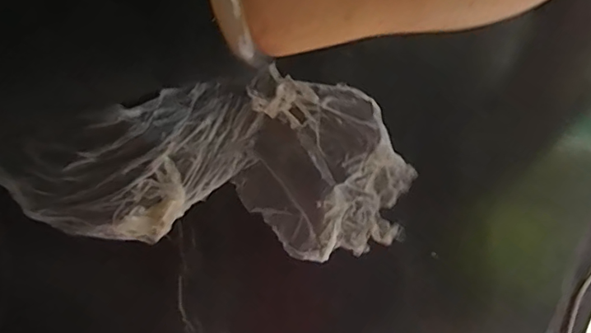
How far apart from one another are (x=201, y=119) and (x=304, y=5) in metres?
0.12

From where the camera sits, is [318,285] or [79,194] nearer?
[79,194]

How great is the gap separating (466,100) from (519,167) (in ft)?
0.19

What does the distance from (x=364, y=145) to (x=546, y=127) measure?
12.1 cm

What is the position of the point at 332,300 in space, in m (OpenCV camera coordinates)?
(0.027, 0.094, 0.362)

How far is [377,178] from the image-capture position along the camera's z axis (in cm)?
29.8

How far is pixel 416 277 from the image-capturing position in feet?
1.16

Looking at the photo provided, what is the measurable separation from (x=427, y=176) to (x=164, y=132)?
0.16 metres

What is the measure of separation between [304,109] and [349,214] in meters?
0.07

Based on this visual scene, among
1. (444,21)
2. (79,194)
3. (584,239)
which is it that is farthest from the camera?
(584,239)

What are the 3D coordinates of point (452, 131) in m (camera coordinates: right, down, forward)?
(0.097, -0.022, 0.306)

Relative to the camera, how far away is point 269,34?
175 millimetres

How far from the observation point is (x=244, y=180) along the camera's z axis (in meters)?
0.30

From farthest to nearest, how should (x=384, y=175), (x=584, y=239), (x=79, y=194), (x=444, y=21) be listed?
(x=584, y=239) > (x=384, y=175) > (x=79, y=194) > (x=444, y=21)

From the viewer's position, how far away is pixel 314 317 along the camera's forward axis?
0.36 meters

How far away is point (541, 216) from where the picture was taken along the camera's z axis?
0.33 meters

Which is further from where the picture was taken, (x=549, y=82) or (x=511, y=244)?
(x=511, y=244)

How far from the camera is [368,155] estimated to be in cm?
28.3

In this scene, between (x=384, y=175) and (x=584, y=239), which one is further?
(x=584, y=239)

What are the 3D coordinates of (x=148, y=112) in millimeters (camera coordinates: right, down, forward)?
(-72, -27, 258)

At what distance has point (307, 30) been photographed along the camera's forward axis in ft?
0.57

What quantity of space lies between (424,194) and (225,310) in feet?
0.51

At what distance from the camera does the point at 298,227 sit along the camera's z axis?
298mm
